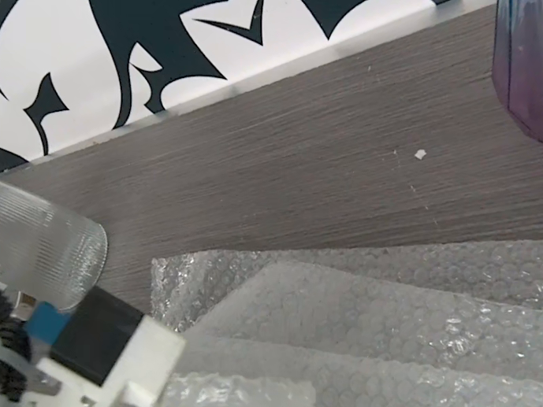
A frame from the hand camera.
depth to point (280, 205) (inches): 17
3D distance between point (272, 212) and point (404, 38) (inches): 7
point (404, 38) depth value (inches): 17
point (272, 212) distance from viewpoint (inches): 17
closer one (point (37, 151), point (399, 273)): point (399, 273)
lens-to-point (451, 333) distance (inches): 11
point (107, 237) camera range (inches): 22
